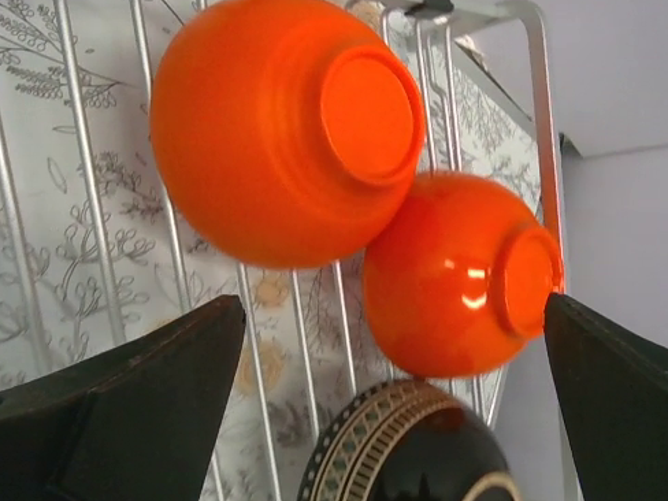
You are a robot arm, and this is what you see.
Is the glossy red-orange round bowl at <461, 271>'s pixel x-coordinate greater than half the image width? yes
Which way should the wrist camera pan, right or left, to bring the glossy red-orange round bowl at <461, 271> to the middle of the image? right
